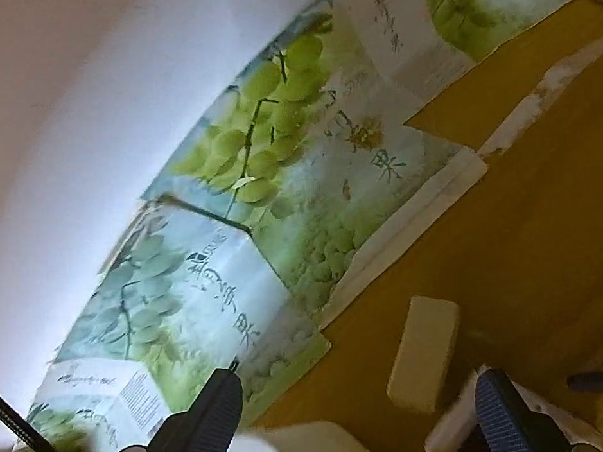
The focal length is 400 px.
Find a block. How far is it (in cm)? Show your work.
Pixel: (416, 377)
Edges: (408, 410), (439, 299)
Apparent span = sqrt((439 - 408)**2 + (410 - 299)**2) = 115 px
Actual span ~ 5.9 cm
Depth = focal length * actual span / apparent span = 400 * 5.9 / 115 = 20.5 cm
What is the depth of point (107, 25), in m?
0.116
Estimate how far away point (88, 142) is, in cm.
15.1
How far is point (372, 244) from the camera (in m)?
0.252
